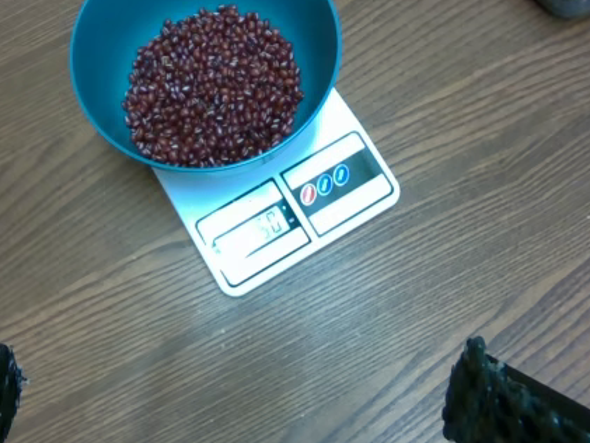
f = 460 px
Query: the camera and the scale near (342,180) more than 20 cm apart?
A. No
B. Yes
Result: B
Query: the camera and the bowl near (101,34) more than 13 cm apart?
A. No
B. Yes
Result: B
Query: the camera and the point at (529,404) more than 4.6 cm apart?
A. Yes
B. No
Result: A
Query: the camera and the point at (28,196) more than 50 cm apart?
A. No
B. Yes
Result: A
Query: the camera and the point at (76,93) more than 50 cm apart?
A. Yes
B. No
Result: B
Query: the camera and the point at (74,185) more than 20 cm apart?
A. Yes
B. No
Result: A
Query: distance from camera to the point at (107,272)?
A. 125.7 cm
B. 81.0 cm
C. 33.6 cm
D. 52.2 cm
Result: C
